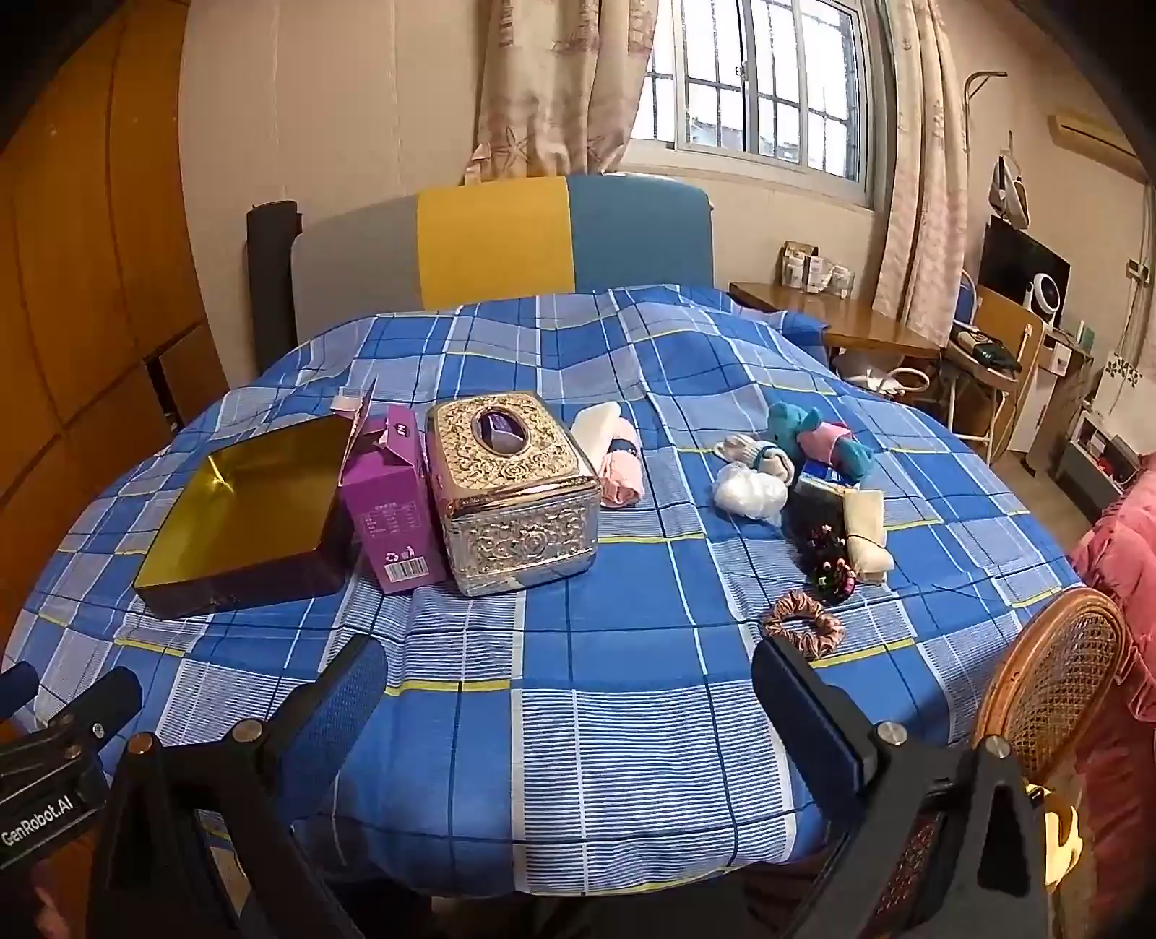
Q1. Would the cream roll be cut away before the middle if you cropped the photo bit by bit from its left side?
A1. no

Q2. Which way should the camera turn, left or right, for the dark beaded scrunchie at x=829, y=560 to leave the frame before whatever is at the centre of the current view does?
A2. left

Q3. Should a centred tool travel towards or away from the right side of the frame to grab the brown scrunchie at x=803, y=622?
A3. towards

